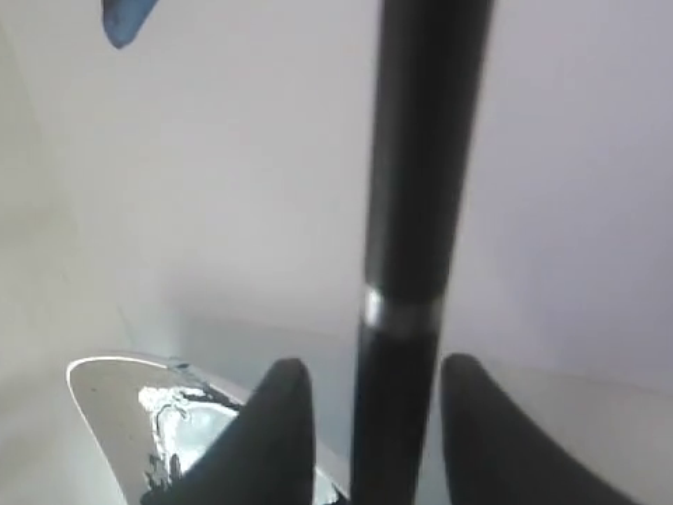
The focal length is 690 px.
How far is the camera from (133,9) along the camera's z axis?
210 millimetres

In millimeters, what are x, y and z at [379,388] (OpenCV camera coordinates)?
(5, 17, 85)

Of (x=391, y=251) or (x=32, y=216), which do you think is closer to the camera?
(x=391, y=251)

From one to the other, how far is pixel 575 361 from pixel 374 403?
0.056 meters

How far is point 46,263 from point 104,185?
0.130 meters

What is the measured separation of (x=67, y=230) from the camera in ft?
1.112

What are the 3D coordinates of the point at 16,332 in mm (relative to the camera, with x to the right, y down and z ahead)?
(-235, 58, 523)

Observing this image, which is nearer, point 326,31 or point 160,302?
point 326,31

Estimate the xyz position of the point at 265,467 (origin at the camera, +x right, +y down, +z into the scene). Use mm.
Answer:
(-9, 26, 86)

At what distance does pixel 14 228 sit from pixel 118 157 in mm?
192

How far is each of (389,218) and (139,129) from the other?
0.189 metres

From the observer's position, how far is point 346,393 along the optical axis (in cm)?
19.4

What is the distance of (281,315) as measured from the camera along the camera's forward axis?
8.12 inches

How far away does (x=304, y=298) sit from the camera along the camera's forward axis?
193mm

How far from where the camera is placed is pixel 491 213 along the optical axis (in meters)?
0.130

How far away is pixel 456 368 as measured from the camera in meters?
0.110

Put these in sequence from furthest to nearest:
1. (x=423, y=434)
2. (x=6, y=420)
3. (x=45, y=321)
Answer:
(x=6, y=420), (x=45, y=321), (x=423, y=434)

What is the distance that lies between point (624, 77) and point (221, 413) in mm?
176

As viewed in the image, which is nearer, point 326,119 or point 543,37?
point 543,37

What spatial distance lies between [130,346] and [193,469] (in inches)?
9.96

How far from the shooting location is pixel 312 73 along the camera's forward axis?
0.156m

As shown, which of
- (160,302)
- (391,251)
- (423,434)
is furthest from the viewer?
(160,302)

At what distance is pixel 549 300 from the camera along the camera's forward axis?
0.417 ft
